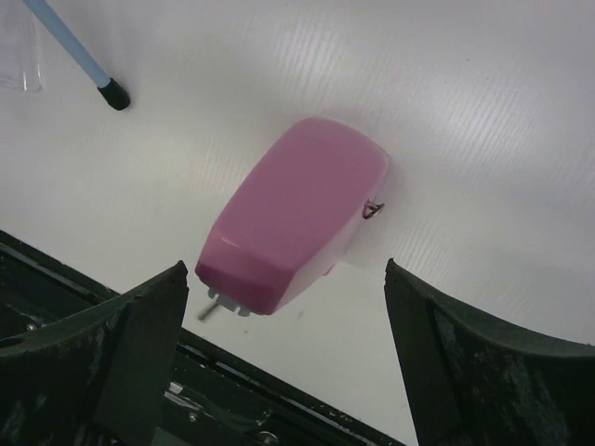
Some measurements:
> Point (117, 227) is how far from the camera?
Approximately 39.6 centimetres
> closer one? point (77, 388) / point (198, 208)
Point (77, 388)
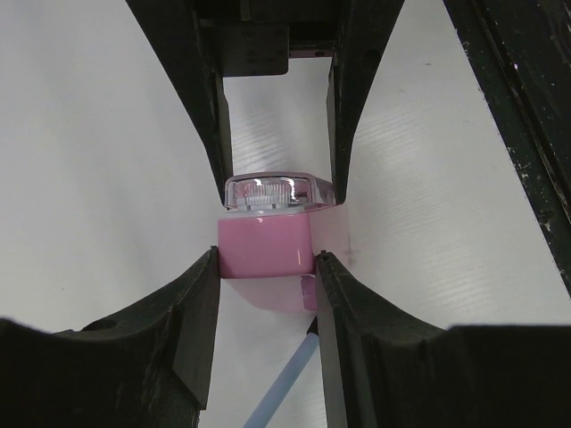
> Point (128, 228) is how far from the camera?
Approximately 35.5 centimetres
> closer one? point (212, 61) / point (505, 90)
Point (212, 61)
